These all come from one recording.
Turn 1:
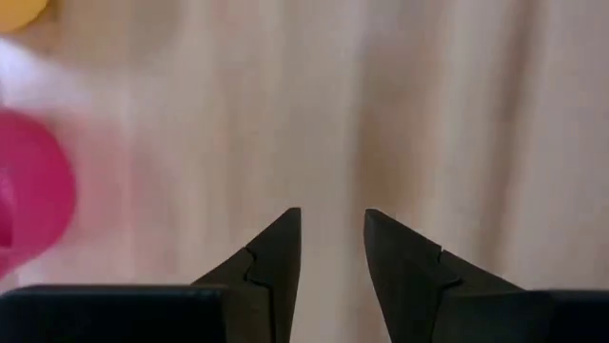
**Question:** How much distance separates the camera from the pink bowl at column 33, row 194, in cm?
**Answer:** 17.9

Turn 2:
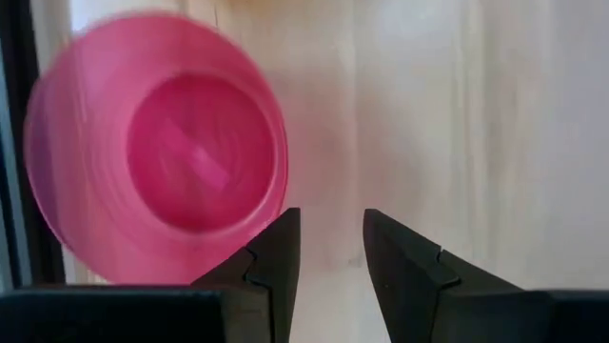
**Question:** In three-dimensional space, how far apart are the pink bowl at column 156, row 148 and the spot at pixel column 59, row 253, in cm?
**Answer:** 9.7

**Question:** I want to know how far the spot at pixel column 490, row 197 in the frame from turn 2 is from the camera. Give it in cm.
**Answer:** 15.4

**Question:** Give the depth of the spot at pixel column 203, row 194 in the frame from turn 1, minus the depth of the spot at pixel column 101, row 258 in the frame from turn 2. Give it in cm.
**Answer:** 3.1

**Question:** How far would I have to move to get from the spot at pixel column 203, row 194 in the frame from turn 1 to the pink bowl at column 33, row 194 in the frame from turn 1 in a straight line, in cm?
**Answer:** 9.7

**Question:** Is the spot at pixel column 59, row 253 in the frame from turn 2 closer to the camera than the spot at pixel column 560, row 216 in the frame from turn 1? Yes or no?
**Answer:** No.

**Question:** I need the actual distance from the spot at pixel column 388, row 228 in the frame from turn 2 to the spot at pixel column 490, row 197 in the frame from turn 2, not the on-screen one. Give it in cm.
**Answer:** 9.7

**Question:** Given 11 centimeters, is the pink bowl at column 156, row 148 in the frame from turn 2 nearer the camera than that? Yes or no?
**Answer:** No.

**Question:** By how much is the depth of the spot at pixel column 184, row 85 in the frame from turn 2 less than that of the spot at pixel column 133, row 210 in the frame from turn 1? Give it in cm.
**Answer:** 3.0

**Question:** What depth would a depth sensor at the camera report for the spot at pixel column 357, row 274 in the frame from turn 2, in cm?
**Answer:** 16.9

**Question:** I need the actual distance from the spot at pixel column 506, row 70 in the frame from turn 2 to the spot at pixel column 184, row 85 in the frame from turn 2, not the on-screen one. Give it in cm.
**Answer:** 16.5

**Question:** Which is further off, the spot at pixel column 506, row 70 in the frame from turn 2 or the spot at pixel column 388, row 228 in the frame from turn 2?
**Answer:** spot at pixel column 506, row 70 in the frame from turn 2

